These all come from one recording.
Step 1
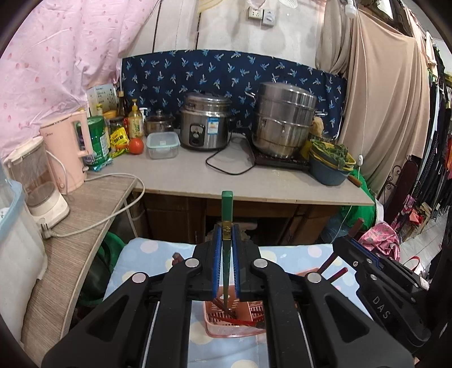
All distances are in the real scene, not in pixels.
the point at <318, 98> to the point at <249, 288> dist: 116 cm
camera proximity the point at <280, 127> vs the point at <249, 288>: the point at <249, 288>
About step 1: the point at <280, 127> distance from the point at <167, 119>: 60 cm
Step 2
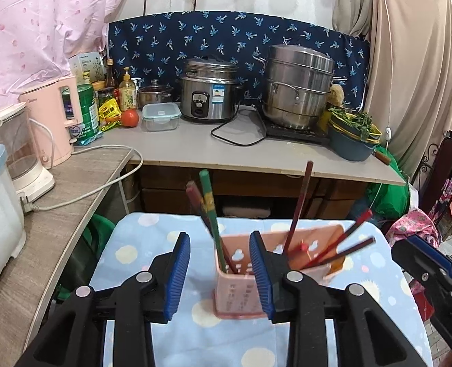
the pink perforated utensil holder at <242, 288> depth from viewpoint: 22 cm
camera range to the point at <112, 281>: 31 cm
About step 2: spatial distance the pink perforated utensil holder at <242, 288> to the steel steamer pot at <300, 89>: 69 cm
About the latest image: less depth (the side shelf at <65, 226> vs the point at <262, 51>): the side shelf at <65, 226>
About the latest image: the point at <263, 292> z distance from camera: 8 cm
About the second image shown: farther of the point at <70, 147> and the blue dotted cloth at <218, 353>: the point at <70, 147>
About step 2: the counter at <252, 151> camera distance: 69 cm
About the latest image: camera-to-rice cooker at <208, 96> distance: 77 cm
